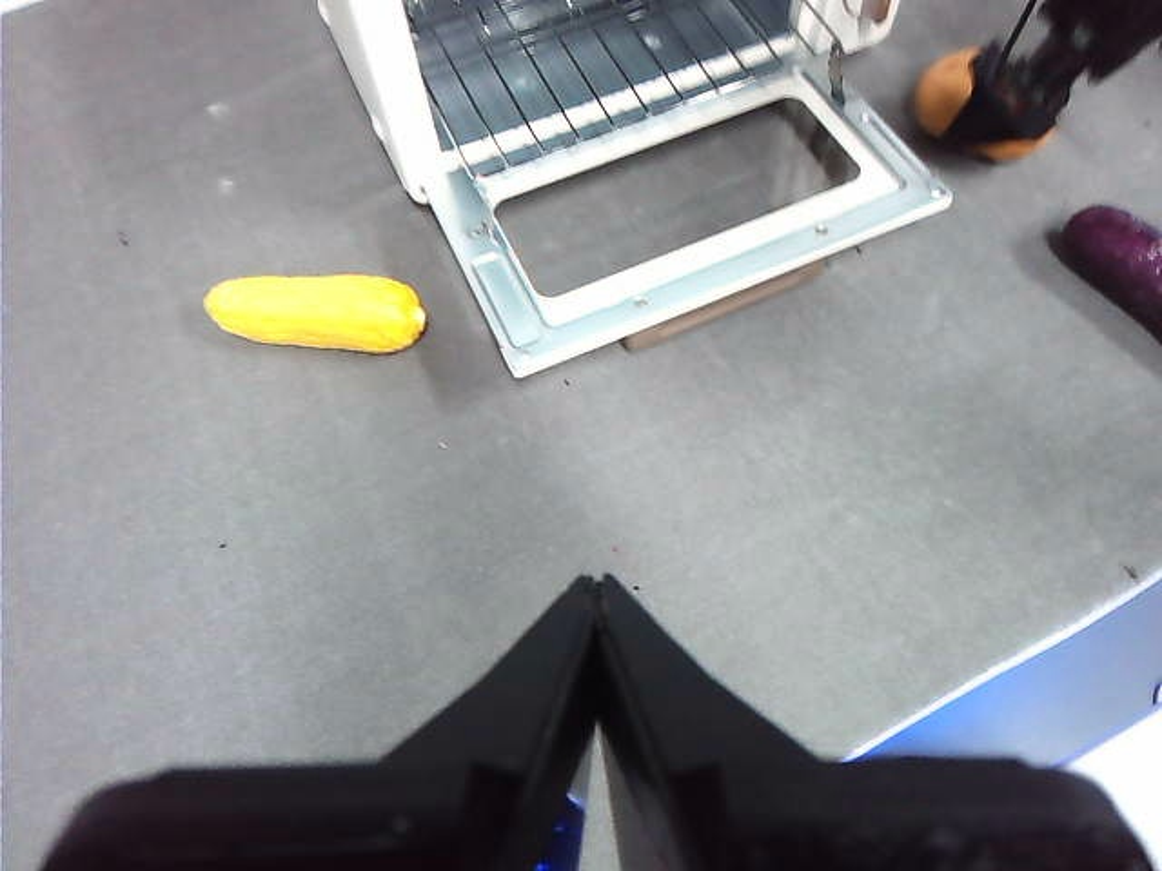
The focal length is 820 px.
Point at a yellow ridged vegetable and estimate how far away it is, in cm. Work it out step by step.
Location: (353, 313)
Edges: (207, 313), (423, 313)
Span in pixels = 423 - 207 = 216 px
True span: about 13.5 cm
Distance from the camera = focal length * true span / span in pixels = 820 * 13.5 / 216 = 51.2 cm
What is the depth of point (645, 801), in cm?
8.5
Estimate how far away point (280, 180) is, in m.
0.588
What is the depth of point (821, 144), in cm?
58.6
